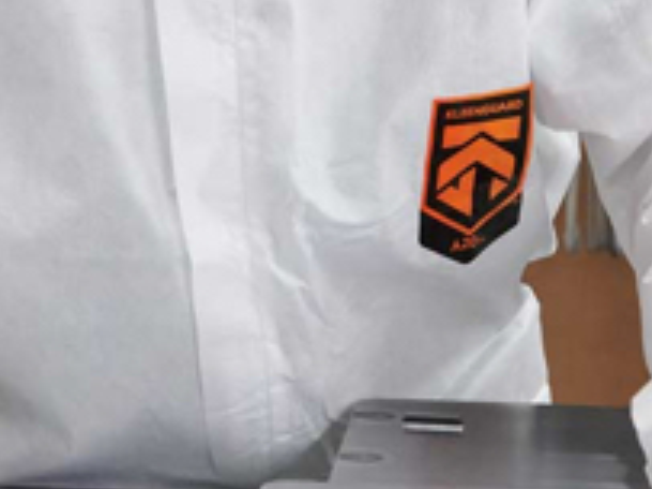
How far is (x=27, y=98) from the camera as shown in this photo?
1221mm

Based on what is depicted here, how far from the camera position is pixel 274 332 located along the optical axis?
1232mm

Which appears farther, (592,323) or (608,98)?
(592,323)

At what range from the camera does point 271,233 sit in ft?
3.98

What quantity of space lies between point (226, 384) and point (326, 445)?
0.28ft

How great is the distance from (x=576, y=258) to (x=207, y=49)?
191 centimetres

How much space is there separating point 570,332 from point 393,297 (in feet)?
5.87

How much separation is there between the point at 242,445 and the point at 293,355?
0.07 m

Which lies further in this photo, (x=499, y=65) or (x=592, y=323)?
(x=592, y=323)

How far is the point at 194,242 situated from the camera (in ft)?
3.93

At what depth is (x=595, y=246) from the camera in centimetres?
303

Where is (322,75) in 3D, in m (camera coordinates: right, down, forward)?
(0.00, -0.10, 1.23)

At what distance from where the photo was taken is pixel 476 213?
4.24ft

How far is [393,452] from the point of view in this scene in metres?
1.06

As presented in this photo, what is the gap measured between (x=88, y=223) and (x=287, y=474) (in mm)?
208

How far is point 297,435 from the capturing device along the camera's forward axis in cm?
126

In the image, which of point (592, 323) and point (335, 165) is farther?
point (592, 323)

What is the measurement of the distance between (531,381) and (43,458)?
1.22 ft

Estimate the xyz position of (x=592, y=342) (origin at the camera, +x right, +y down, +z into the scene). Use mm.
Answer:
(415, 152, 3045)

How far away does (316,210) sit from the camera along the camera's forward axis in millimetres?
1224

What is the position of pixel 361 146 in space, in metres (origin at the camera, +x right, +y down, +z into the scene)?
(0.02, -0.06, 1.25)
